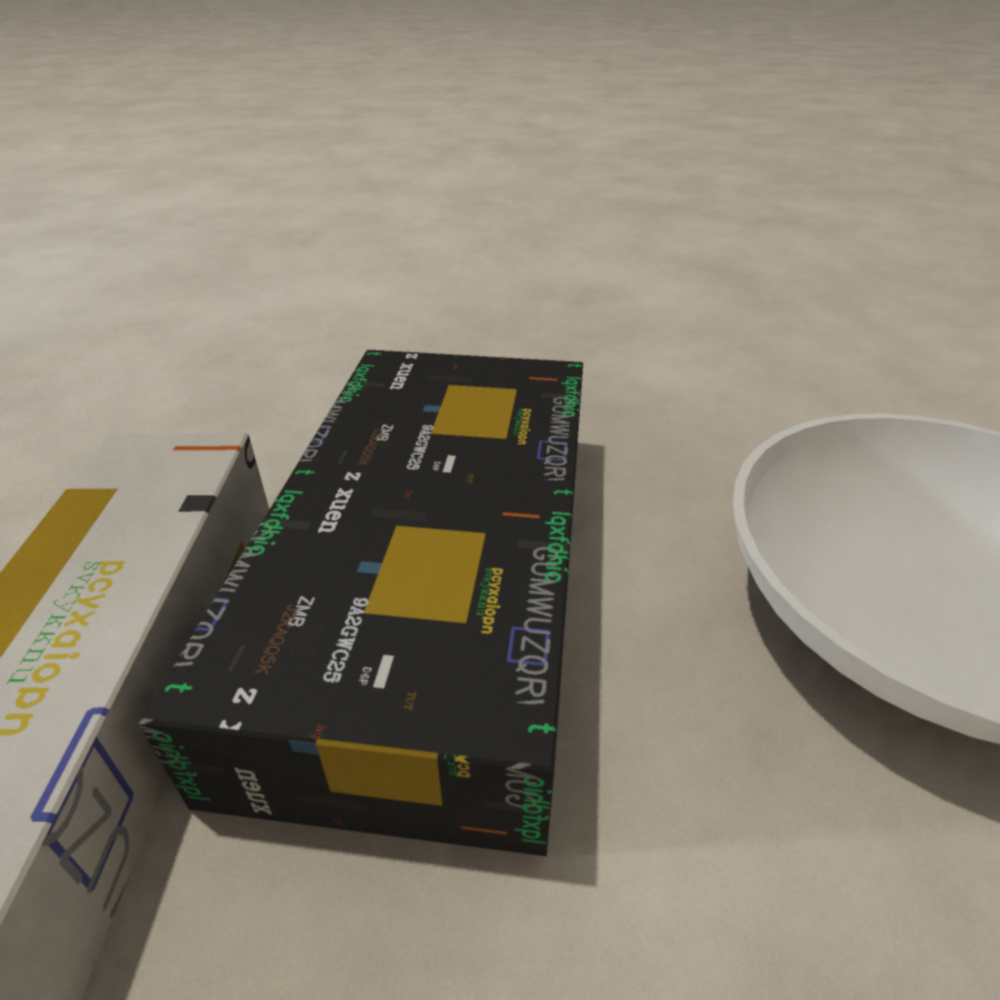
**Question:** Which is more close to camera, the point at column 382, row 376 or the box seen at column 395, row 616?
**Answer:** box seen at column 395, row 616

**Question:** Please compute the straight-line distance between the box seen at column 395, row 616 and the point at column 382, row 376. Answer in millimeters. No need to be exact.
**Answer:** 120

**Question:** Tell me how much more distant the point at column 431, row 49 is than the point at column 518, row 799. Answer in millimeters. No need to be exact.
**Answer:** 1252

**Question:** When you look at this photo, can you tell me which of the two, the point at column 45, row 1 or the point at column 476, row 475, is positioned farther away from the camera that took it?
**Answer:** point at column 45, row 1

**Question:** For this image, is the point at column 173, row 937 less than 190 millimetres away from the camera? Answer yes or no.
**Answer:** Yes.

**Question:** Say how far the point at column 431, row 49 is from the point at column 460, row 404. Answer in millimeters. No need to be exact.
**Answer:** 1457

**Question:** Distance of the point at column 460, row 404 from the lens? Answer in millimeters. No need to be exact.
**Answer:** 242

